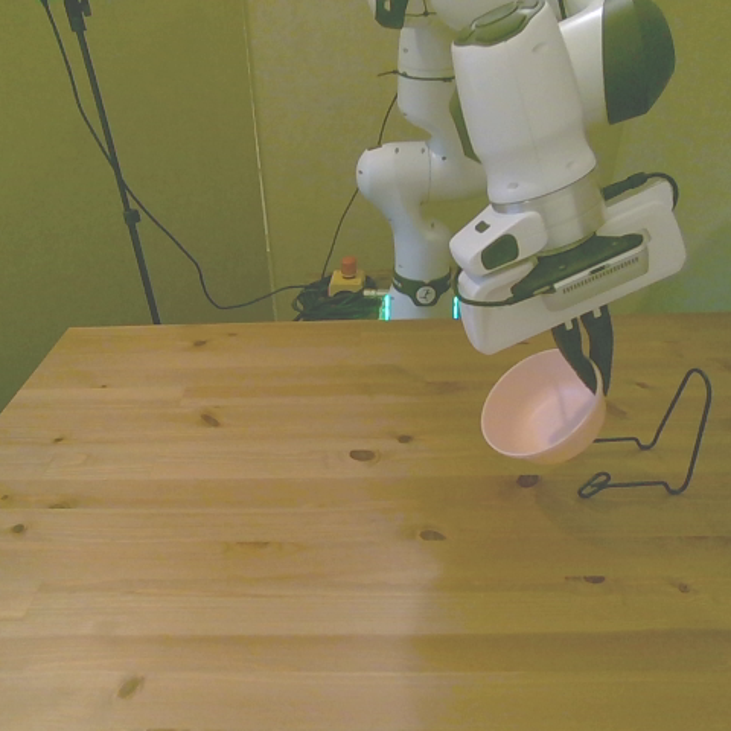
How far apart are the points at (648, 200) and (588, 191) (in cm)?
7.0
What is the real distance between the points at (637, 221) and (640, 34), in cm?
14.2
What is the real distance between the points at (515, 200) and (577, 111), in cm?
7.5
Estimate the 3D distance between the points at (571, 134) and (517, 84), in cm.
5.9
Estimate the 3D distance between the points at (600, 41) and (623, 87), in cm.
4.0
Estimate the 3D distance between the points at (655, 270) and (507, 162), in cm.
17.4
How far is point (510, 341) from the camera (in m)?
0.54
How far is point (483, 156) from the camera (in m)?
0.47
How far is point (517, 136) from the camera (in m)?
0.45
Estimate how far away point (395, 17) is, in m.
0.81
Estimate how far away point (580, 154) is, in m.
0.46
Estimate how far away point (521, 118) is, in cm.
43.8
